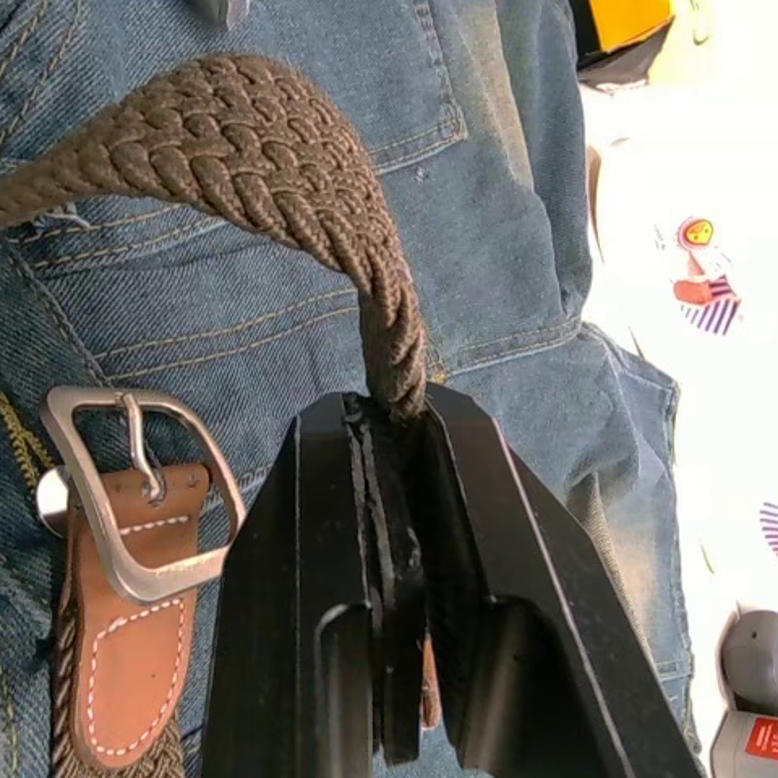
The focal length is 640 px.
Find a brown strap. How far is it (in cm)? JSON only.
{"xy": [125, 652], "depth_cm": 11.9}
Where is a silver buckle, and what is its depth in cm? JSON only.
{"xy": [135, 582], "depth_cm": 11.3}
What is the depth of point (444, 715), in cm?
6.7
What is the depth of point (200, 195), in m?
0.07
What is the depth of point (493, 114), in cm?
29.9
